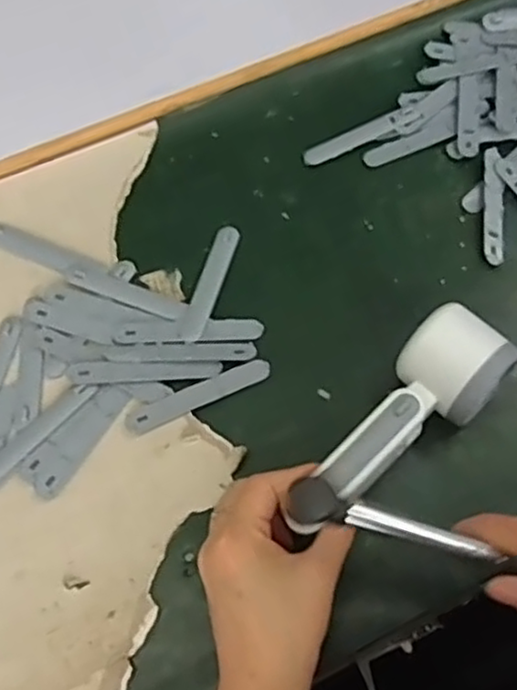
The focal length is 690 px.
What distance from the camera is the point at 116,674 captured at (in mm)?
375

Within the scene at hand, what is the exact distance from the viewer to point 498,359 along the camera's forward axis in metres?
0.394

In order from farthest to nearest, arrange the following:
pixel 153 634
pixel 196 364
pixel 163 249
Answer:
pixel 163 249 → pixel 196 364 → pixel 153 634

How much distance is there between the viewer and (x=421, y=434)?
0.418 metres

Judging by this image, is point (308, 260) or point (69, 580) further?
point (308, 260)

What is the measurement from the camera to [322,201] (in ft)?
1.666

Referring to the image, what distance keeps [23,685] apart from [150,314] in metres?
0.232

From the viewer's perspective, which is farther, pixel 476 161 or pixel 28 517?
pixel 476 161

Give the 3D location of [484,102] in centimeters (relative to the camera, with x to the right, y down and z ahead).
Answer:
(17.4, -18.4, 52.6)

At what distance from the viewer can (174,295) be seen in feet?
1.582

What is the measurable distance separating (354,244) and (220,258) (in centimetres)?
9.5

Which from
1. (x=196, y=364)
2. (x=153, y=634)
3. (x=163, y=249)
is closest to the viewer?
(x=153, y=634)

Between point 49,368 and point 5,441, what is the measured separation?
0.053m

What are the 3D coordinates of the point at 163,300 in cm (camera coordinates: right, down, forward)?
(-6.2, -2.9, 47.6)

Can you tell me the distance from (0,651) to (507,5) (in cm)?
59.7

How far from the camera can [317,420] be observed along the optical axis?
433 millimetres

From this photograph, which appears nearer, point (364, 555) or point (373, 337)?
point (364, 555)

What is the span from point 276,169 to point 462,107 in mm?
151

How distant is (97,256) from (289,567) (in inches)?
10.46

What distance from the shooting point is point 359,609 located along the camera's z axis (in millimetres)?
378

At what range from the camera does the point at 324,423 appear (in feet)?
1.414

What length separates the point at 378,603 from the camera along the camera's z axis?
37.9cm

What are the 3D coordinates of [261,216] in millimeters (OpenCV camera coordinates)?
(4, -92, 508)
